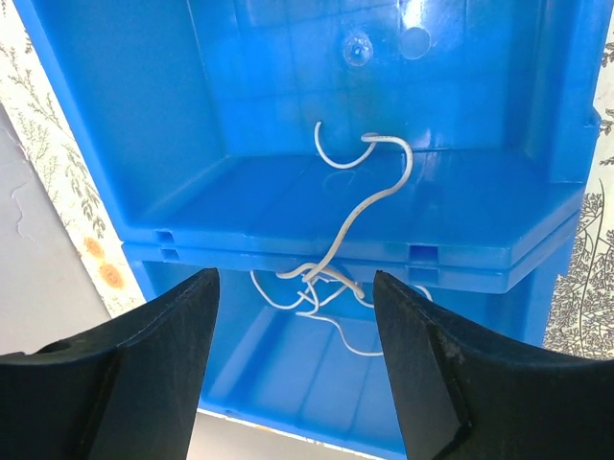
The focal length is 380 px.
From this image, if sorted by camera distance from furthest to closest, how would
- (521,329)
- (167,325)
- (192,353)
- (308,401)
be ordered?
(308,401), (521,329), (192,353), (167,325)

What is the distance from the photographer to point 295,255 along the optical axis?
0.177m

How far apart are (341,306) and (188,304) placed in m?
0.234

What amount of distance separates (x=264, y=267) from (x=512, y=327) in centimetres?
16.4

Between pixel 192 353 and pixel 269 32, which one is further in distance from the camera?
pixel 269 32

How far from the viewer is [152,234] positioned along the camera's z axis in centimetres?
20.8

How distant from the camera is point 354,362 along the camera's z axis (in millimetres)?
292

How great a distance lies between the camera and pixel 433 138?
9.15 inches

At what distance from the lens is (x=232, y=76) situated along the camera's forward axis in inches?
10.21

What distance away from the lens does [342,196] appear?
20.1 cm

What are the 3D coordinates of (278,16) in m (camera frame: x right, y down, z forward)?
(-0.013, -0.134, 0.230)

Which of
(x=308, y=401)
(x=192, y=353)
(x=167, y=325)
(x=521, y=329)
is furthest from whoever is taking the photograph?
(x=308, y=401)

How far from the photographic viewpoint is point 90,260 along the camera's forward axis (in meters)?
0.443

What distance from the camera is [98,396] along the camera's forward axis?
2.38 inches

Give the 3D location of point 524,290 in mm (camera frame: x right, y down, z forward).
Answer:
(128, 33, 212)

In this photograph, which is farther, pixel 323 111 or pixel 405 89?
pixel 323 111

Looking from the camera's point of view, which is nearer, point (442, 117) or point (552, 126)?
point (552, 126)

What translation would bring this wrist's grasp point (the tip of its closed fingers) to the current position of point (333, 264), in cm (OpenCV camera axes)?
(1.7, -0.4, 2.1)

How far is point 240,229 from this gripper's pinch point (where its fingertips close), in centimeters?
5.2

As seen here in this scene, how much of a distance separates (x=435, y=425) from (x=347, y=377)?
210 millimetres

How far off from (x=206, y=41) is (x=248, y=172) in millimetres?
92

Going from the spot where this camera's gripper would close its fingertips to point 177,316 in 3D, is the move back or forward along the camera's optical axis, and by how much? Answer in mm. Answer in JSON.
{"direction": "back", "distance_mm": 51}

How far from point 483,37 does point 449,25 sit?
19 mm

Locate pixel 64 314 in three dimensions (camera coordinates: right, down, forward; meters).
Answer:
(-0.273, 0.095, 0.434)

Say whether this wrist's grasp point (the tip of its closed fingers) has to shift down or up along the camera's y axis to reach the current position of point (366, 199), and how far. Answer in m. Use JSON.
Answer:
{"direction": "up", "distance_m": 0.034}

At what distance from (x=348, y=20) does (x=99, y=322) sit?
0.454 meters

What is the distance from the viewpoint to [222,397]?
0.284 meters
